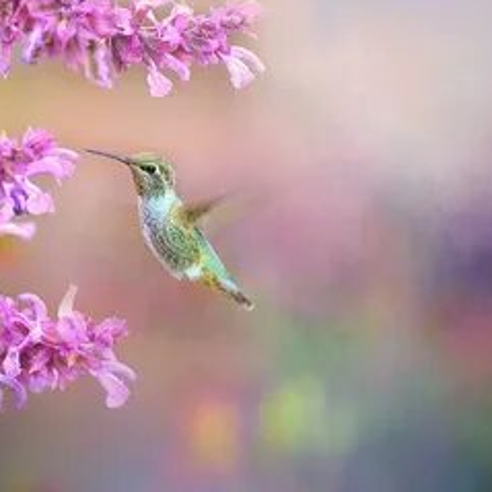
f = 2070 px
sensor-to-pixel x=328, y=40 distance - 1003mm
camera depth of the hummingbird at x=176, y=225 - 921mm
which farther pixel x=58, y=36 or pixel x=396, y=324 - Pixel x=396, y=324
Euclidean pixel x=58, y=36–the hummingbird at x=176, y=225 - 154mm
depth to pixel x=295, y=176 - 996mm
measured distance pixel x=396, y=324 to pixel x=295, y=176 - 90mm
